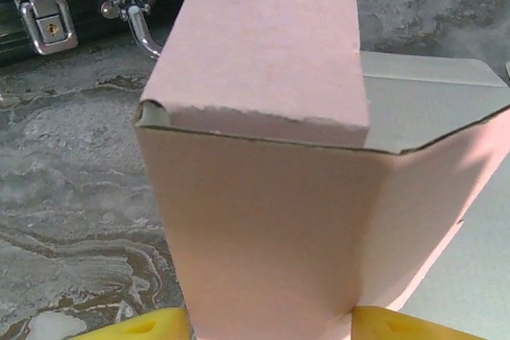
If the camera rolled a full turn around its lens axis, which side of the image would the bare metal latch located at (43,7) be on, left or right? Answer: left
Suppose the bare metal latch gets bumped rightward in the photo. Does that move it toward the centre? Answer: yes
